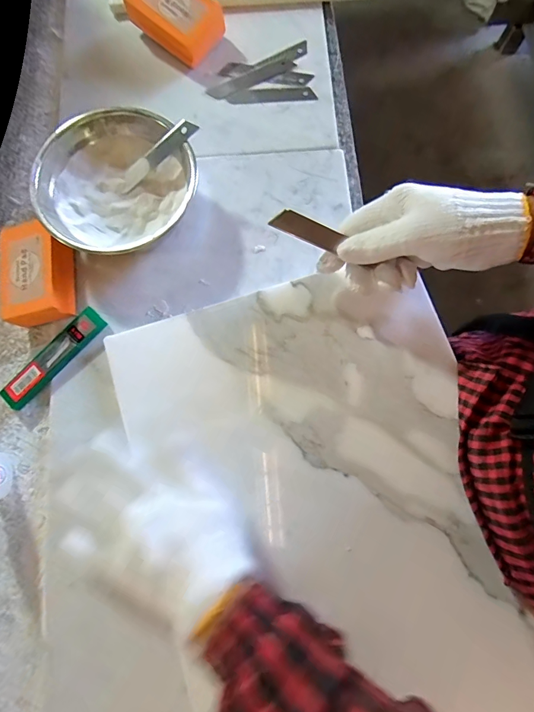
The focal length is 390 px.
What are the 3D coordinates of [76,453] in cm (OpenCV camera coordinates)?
(-16.7, 8.6, 34.0)

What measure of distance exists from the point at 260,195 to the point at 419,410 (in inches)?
10.48

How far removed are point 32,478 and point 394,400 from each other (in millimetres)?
336

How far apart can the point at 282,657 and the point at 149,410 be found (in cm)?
20.4

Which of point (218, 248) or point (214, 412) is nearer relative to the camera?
point (214, 412)

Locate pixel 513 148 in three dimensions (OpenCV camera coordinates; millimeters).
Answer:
(830, -698, 1303)

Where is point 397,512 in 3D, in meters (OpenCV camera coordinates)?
(0.110, 0.132, 0.328)

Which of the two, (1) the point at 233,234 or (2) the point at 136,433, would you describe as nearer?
(2) the point at 136,433

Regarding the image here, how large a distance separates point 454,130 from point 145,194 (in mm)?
1398

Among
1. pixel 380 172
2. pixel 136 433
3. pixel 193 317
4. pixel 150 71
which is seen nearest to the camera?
pixel 136 433

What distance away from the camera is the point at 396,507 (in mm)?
328

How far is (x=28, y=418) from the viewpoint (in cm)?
36.4

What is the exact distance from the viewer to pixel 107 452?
329 mm

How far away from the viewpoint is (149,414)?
33.7cm

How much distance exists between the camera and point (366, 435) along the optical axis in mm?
340

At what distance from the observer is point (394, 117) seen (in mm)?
1408

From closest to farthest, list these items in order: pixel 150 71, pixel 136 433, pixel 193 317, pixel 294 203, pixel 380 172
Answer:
pixel 136 433, pixel 193 317, pixel 294 203, pixel 150 71, pixel 380 172

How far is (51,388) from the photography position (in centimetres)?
36.3

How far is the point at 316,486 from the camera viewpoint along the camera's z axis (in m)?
0.33

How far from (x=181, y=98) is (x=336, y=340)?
1.072 feet

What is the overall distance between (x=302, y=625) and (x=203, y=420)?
16.6 cm

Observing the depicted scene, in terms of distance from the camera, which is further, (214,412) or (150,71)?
(150,71)

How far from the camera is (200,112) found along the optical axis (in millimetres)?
433
